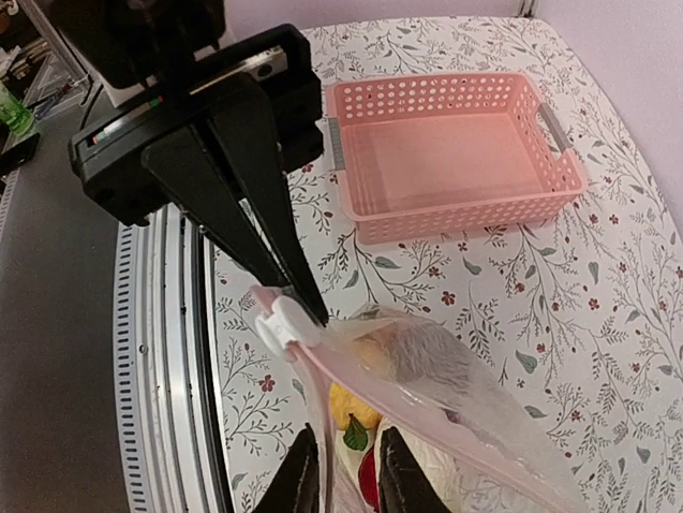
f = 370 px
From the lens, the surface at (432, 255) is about 42.9 cm away.
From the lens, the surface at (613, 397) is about 34.1 cm away.
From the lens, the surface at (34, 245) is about 48.4 cm away.
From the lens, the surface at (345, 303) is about 41.6 cm away.
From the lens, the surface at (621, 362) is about 35.6 cm away.
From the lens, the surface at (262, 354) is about 39.9 cm away.
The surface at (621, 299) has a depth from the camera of 38.5 cm.
